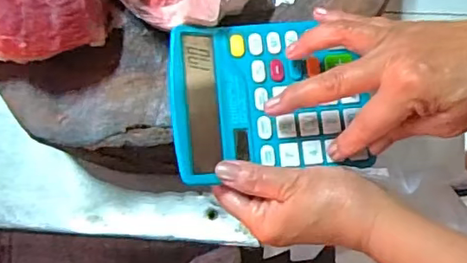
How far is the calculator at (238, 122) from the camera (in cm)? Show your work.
Edges: (169, 98), (369, 98)
True size ~ 14.8 cm
Apparent size = 369 - 169 = 200 px
Focal length ~ 550 px
Depth = focal length * true size / apparent size = 550 * 14.8 / 200 = 40.7 cm
